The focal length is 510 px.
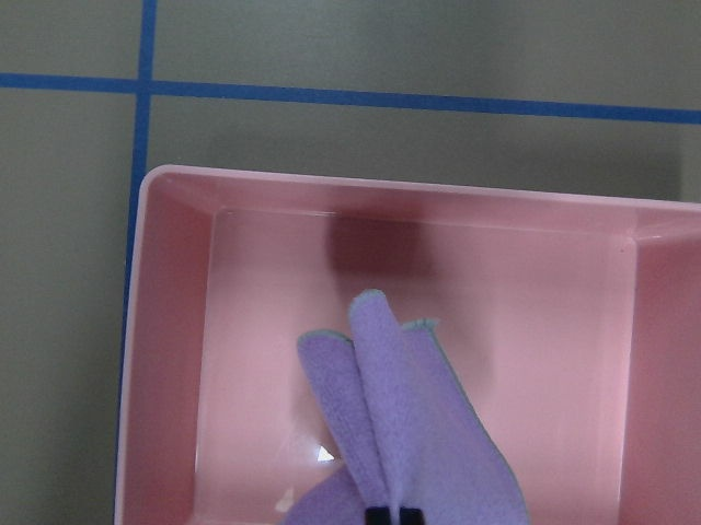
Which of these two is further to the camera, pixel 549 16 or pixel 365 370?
pixel 549 16

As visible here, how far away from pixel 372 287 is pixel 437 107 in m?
0.135

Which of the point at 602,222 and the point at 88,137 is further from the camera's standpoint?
the point at 88,137

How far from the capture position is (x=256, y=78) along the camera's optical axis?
1.178 ft

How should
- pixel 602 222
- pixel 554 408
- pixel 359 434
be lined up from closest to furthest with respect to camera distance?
pixel 359 434
pixel 602 222
pixel 554 408

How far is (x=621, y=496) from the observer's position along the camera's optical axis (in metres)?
0.356

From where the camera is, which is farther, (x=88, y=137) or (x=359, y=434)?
(x=88, y=137)

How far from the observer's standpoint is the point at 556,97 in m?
0.360

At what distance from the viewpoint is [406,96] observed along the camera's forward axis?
0.359 m

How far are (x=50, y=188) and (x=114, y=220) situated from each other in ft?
0.167

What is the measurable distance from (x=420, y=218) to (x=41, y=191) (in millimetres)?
269

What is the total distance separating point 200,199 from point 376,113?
0.136 metres

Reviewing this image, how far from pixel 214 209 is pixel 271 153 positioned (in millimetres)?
56

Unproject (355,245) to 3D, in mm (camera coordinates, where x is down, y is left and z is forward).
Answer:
(-11, -2, 354)

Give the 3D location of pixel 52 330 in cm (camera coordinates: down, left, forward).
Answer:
(5.0, 21.4, 36.0)

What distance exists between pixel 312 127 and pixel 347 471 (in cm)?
24.1

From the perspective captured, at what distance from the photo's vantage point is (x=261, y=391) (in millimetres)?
355

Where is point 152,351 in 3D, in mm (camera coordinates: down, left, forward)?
(50, 109, 277)

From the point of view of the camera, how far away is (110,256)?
1.179 ft

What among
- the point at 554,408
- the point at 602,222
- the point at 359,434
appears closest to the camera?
the point at 359,434

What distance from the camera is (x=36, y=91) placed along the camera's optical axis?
1.178 feet

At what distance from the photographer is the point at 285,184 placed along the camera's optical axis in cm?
26.6

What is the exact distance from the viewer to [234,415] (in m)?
0.355
